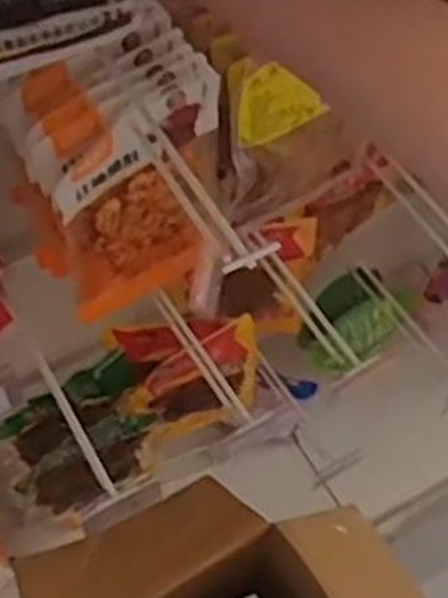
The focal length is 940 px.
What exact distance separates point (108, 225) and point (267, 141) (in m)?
0.17

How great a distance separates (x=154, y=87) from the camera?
738mm

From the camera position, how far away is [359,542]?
76.4 cm

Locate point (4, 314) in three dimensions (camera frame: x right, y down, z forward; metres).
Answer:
(-0.222, 0.016, 0.939)

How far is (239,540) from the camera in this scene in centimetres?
72.3

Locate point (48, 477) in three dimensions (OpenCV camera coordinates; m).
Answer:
(-0.185, 0.188, 0.970)

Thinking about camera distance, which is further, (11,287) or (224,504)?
(11,287)

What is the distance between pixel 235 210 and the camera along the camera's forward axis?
37.35 inches

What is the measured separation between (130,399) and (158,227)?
244 mm

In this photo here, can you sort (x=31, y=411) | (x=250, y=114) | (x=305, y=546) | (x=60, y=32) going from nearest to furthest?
1. (x=60, y=32)
2. (x=305, y=546)
3. (x=250, y=114)
4. (x=31, y=411)

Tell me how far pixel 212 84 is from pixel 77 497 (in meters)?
0.51

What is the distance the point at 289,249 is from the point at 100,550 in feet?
1.51

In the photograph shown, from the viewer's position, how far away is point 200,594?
0.72 metres

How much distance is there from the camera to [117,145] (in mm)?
722

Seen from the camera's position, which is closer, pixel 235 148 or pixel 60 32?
pixel 60 32

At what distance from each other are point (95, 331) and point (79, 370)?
49mm

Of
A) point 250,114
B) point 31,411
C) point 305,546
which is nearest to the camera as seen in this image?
point 305,546

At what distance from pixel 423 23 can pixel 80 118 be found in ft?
1.12

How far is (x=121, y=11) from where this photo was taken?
2.172 feet

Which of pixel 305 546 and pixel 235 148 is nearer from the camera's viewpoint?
pixel 305 546

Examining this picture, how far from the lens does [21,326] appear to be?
965mm

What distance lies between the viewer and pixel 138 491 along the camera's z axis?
0.83 metres

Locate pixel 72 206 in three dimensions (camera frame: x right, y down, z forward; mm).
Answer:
(-119, -72, 738)
